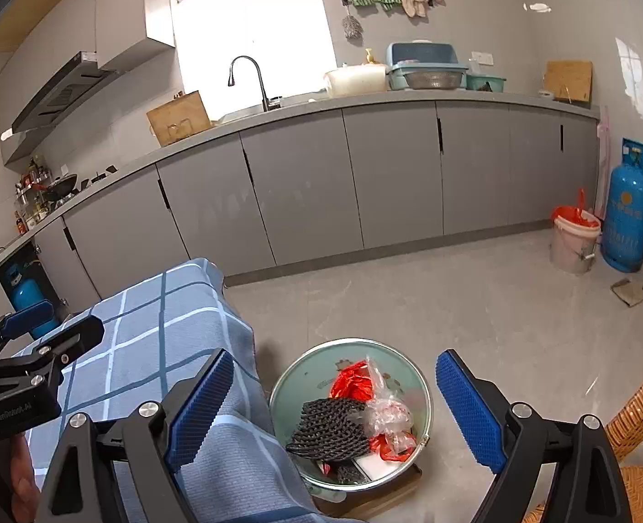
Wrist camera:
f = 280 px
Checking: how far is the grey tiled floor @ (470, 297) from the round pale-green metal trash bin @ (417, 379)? 0.83m
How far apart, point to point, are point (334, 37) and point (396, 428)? 1.84m
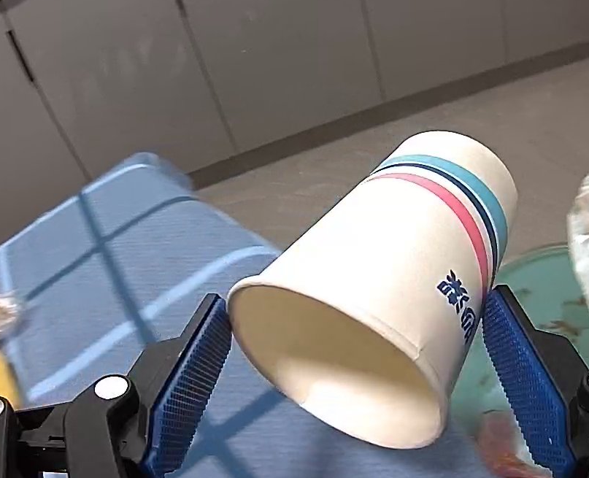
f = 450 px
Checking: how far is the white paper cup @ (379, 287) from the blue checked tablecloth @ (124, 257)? 0.28m
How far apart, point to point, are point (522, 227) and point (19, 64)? 1.26m
